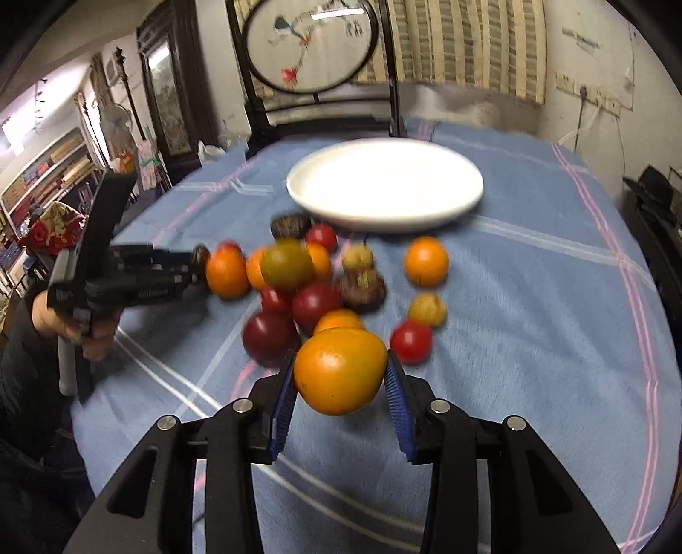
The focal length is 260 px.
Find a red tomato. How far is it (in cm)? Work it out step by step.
Position in the image: (410, 339)
Endpoints: (390, 336), (430, 349)
Apparent span = sqrt((430 - 390)**2 + (349 - 336)**2) = 42 px
Physical span ~ 2.8 cm
Depth = focal length * physical span / apparent span = 260 * 2.8 / 42 = 17.3 cm
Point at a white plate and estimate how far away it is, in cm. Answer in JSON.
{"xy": [387, 185], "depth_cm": 33.8}
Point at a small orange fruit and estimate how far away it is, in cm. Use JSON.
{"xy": [226, 268], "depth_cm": 21.9}
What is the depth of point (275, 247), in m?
0.18
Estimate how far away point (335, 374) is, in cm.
9.4
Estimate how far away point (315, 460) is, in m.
0.14
